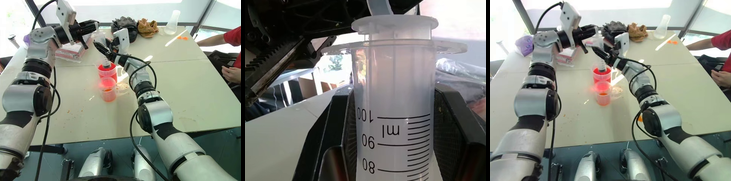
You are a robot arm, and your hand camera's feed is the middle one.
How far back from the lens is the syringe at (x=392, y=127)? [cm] Approximately 7.7 centimetres
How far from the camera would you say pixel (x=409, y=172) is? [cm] Approximately 8.0 centimetres
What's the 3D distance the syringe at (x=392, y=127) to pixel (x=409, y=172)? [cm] Approximately 2.0 centimetres
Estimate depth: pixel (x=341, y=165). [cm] Approximately 6.4 centimetres
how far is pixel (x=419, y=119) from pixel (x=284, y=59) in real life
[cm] Approximately 7.5 centimetres
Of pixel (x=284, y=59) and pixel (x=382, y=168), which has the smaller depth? Pixel (x=382, y=168)
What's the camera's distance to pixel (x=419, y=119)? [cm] Approximately 7.8 centimetres
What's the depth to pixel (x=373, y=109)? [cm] Approximately 7.9 centimetres
